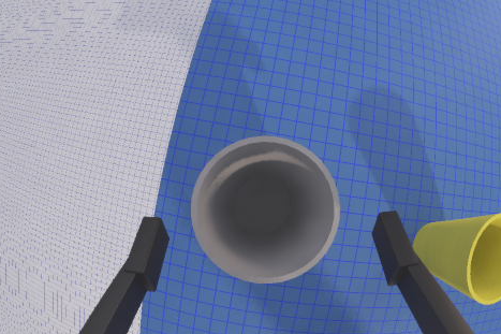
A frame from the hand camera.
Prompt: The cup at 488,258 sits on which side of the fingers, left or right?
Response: The answer is right.

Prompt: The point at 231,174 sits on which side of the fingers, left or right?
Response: The answer is left.

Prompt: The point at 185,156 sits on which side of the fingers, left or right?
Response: The answer is left.

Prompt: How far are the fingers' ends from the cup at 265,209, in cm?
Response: Roughly 9.9 cm.

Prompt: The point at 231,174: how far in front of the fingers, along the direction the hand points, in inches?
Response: 2.0 in in the pointing direction.

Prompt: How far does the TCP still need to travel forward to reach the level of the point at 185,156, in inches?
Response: That'd be 4.3 in.

